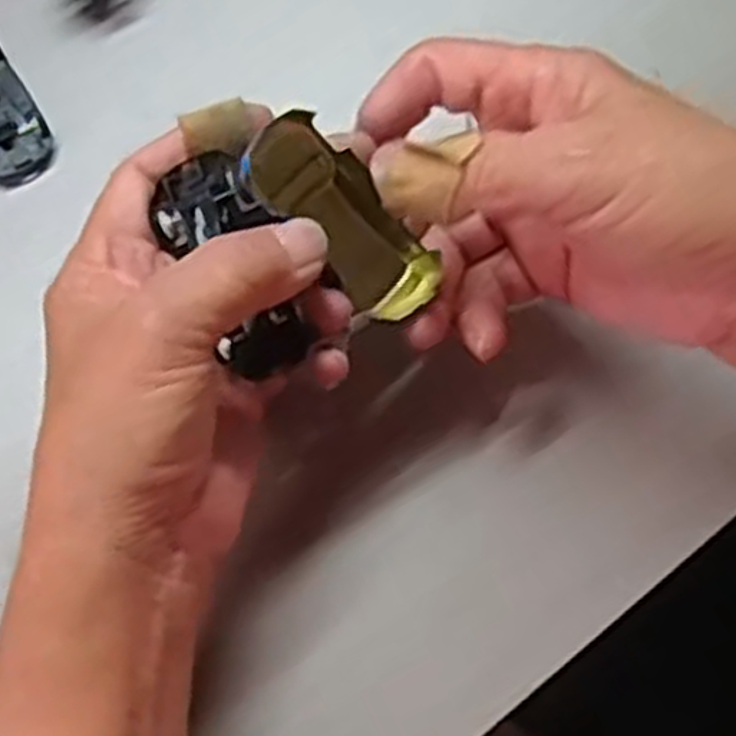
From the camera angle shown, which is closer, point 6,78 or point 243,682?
point 243,682

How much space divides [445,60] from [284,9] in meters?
0.13

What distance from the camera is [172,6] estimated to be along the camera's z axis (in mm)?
411

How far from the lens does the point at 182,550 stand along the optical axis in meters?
0.27

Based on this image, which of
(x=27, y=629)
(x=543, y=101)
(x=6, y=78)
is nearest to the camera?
(x=27, y=629)

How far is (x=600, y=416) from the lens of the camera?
0.35 m

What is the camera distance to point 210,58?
0.41 meters

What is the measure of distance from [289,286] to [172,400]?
0.04m

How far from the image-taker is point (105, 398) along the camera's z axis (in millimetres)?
257

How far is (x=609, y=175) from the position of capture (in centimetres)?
26.9

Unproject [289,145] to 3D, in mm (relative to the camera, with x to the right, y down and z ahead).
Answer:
(-23, -63, 305)

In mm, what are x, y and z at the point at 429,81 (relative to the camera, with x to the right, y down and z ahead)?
(17, -82, 311)

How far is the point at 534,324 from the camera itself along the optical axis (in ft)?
1.20

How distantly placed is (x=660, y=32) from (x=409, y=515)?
0.22m

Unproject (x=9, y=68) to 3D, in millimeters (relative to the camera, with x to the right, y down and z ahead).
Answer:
(-131, -109, 385)

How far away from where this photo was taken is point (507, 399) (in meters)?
0.35

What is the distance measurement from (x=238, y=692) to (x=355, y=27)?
9.73 inches

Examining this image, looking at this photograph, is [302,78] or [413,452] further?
[302,78]

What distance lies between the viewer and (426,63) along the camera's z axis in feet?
1.02

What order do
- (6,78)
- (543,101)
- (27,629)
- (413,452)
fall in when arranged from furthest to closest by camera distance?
(6,78), (413,452), (543,101), (27,629)

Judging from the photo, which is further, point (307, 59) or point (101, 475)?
point (307, 59)

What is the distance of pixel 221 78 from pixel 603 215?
18.8 cm

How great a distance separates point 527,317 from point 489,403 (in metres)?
0.04
